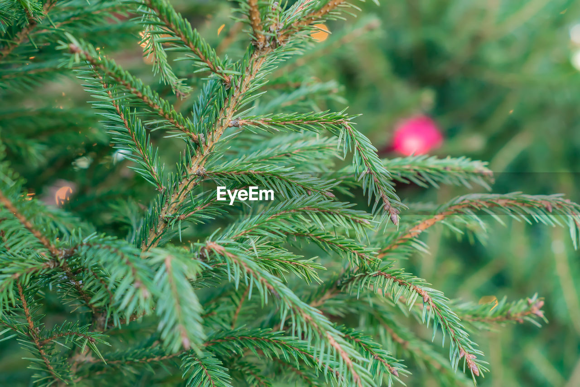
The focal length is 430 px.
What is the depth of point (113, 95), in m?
0.316
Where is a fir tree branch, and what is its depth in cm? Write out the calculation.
Location: (297, 311)
Endpoints: (207, 242), (371, 376)
Apparent size = sqrt((371 - 207)^2 + (376 - 242)^2) = 212 px
Real size ≈ 14.4 cm
Depth = focal length * real size / apparent size = 430 * 14.4 / 212 = 29.2 cm
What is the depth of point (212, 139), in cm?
33.8
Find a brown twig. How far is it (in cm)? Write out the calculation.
Location: (134, 92)
Endpoints: (70, 44), (197, 138)
Apparent size = sqrt((197 - 70)^2 + (138 - 44)^2) = 158 px
Real size ≈ 11.5 cm
Depth = focal length * real size / apparent size = 430 * 11.5 / 158 = 31.3 cm
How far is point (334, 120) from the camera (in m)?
0.325
